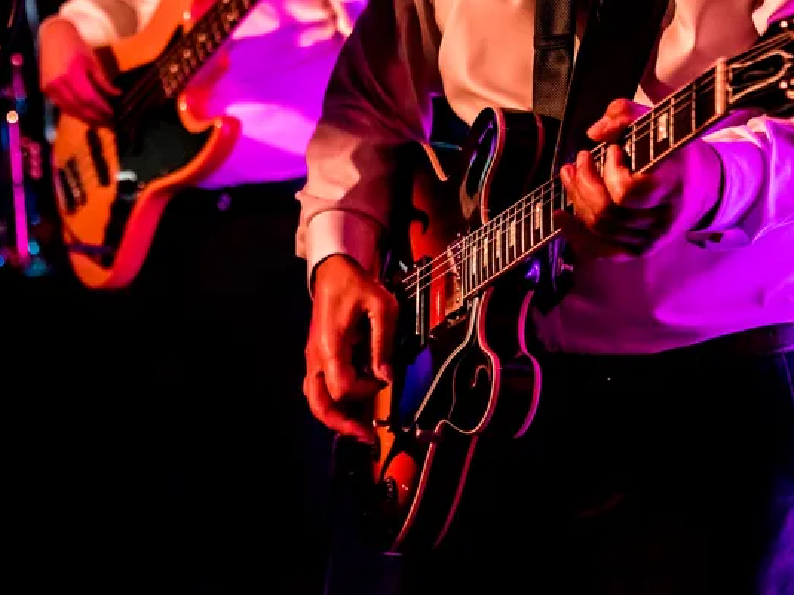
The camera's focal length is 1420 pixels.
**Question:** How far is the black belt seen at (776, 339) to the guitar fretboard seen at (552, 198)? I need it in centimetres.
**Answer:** That's roughly 28.6 centimetres.

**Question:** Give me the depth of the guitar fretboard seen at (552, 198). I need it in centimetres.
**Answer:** The depth is 143.6 centimetres.

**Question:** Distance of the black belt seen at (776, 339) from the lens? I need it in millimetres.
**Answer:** Maybe 1488 millimetres.

